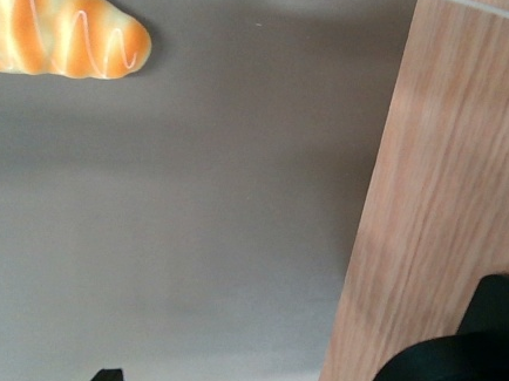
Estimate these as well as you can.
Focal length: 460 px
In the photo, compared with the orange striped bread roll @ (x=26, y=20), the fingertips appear lower.
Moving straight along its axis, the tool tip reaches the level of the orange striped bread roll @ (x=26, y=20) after 11.0 cm.
